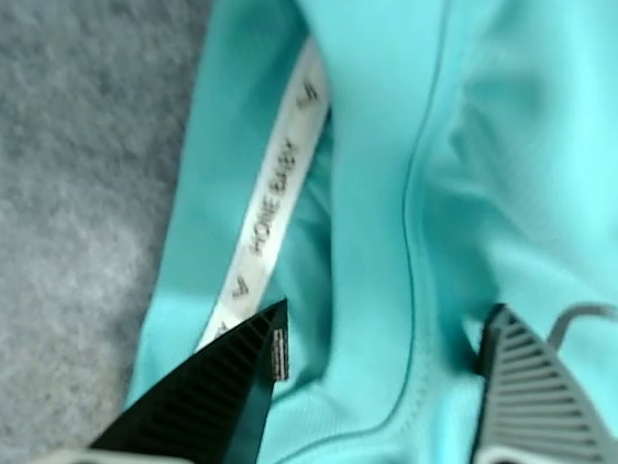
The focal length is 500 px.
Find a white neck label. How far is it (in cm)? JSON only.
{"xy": [305, 105], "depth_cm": 10.7}
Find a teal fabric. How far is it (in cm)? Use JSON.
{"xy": [487, 170], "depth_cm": 11.0}
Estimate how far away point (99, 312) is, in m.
0.132
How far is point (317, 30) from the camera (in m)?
0.099
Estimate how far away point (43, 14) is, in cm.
10.3
